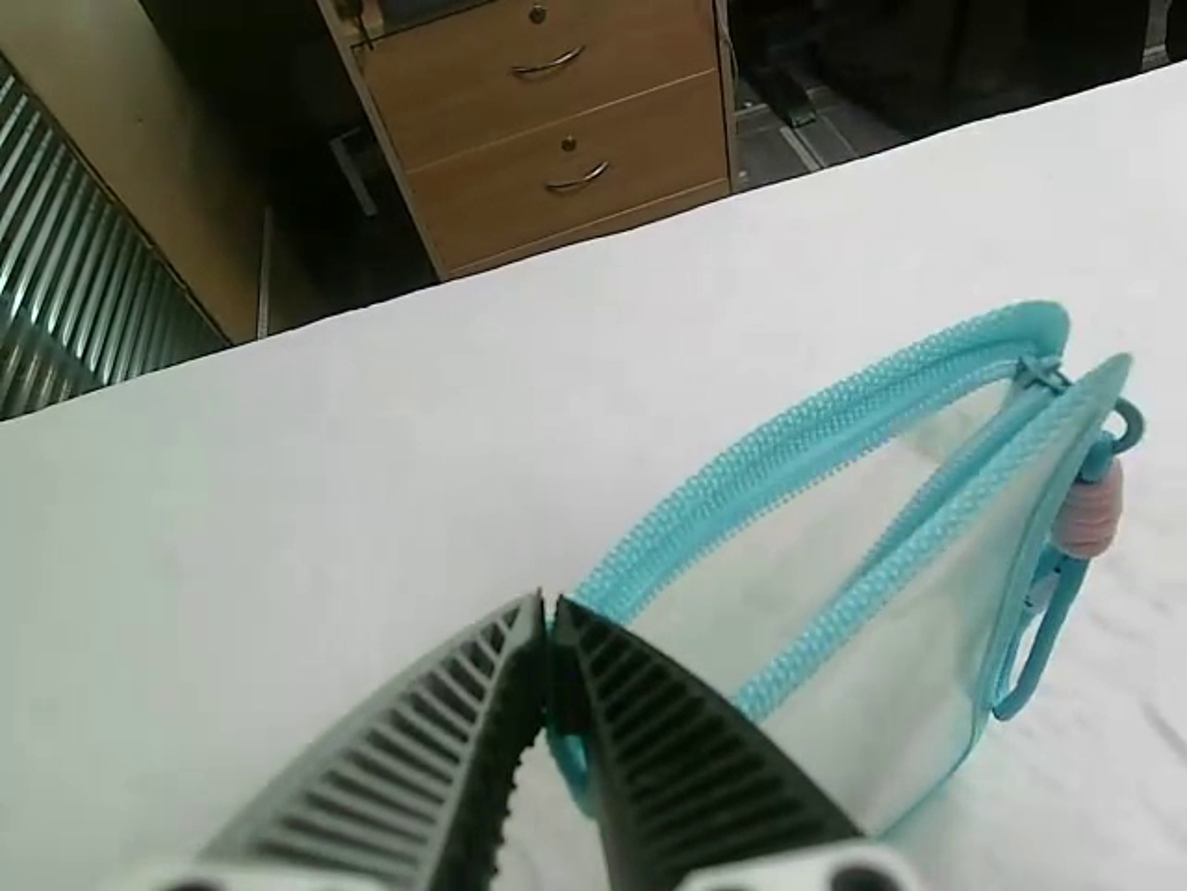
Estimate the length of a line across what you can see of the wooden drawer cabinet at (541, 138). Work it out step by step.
Real size ≈ 68.5 cm
Endpoints: (379, 138), (731, 138)
Apparent size = 731 − 379 = 352 px
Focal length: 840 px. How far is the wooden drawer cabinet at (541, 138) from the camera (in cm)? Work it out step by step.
Depth = focal length × real size / apparent size = 840 × 68.5 / 352 = 163.5 cm
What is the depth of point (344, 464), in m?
0.553
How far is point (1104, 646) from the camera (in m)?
0.362
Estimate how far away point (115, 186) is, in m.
1.339
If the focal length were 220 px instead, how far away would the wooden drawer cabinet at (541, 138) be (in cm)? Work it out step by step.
Depth = focal length × real size / apparent size = 220 × 68.5 / 352 = 42.8 cm
